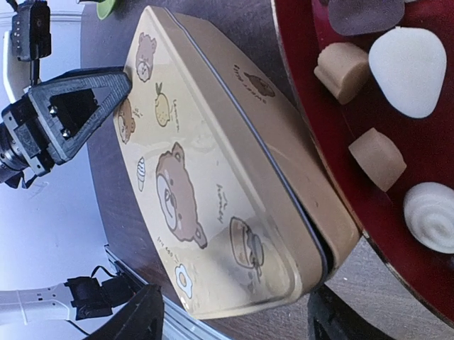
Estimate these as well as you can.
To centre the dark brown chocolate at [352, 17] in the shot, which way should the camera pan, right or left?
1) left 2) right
2
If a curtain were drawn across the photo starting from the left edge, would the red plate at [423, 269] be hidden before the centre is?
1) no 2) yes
1
